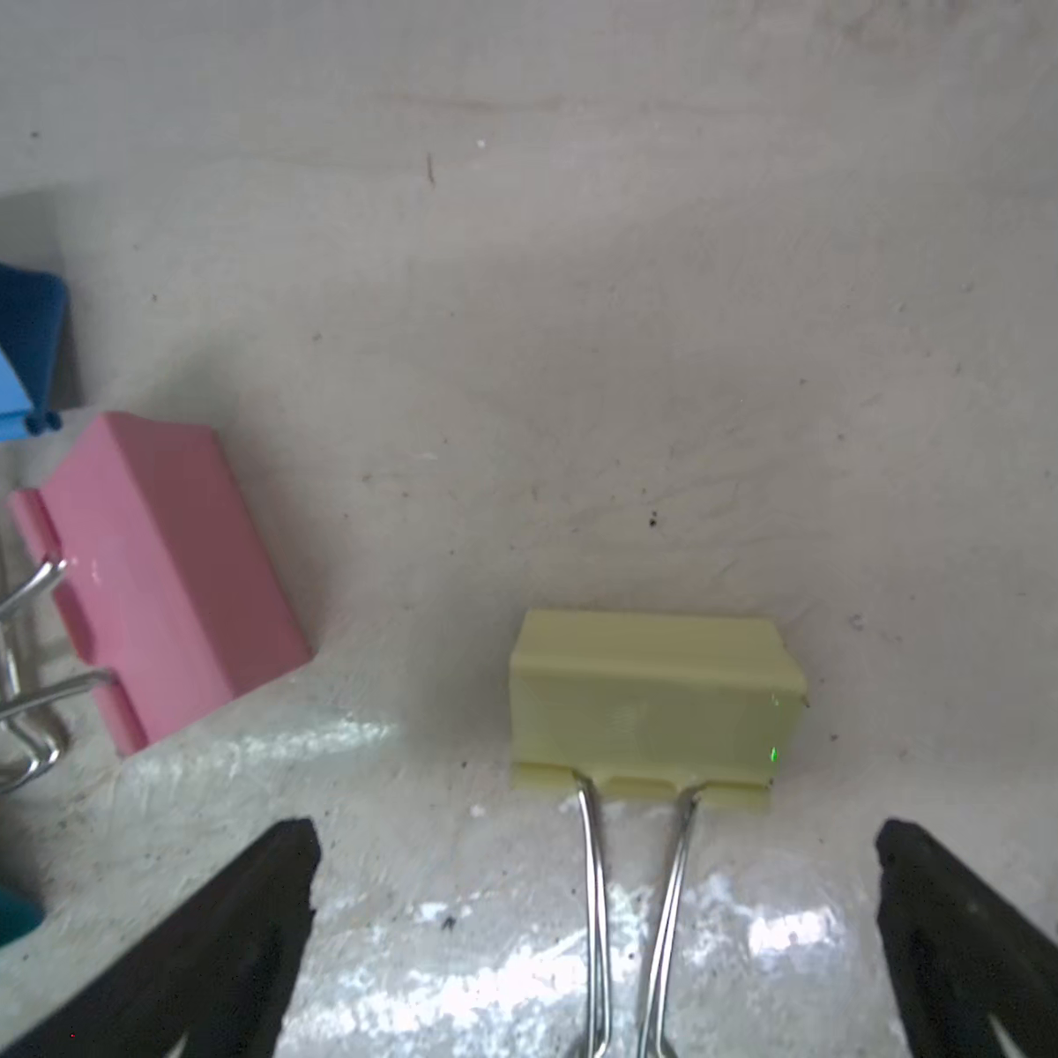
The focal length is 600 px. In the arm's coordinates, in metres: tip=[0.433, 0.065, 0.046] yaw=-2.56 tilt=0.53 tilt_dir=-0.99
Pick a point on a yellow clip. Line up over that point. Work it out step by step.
Yellow clip: at (652, 699)
Spot straight below the gripper: (599, 796)
Offset right in the picture ≈ 0.009 m
Offset up in the picture ≈ 0.023 m
Picture right, in the arm's axes = (cos(yaw), sin(yaw)) = (cos(-2.56), sin(-2.56)) = (-0.836, -0.549)
Picture up, in the arm's axes = (-sin(yaw), cos(yaw)) = (0.549, -0.836)
Move = offset right * picture right + offset up * picture up = 0.009 * (-0.836, -0.549) + 0.023 * (0.549, -0.836) = (0.005, -0.024) m
Goal = tip + move = (0.433, 0.065) + (0.005, -0.024) = (0.438, 0.041) m
Length of the move = sqrt(0.005^2 + (-0.024)^2) = 0.025 m
Lined up before moving (within 0.02 m)? 0.025 >= 0.02, so no
